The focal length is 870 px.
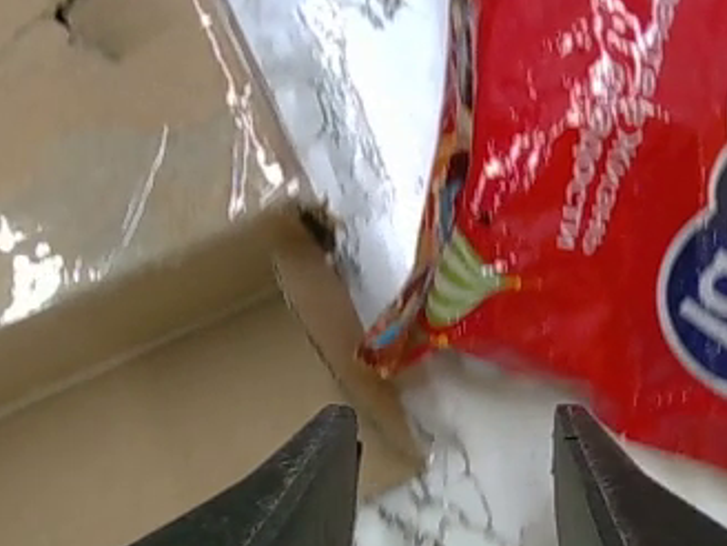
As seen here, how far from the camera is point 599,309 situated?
0.19m

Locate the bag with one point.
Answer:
[584,254]

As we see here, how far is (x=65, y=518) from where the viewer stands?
23.5 centimetres

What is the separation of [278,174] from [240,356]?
0.241 feet

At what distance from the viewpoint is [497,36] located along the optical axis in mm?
193

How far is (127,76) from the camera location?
18.4cm

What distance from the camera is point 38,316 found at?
0.18 m

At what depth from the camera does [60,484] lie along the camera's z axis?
0.24m

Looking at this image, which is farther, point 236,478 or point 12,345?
point 236,478

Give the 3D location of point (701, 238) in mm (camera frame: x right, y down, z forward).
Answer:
(74, -8, 183)

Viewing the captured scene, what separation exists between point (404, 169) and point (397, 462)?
0.259ft

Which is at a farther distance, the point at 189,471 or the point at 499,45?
the point at 189,471

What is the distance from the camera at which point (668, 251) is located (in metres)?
0.18

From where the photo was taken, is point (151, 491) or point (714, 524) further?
point (151, 491)

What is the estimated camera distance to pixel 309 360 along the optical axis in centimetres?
23.5

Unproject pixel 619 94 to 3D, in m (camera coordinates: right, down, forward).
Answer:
(0.054, -0.038, 0.180)

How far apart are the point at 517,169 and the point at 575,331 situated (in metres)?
0.04

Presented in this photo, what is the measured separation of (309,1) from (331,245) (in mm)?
73
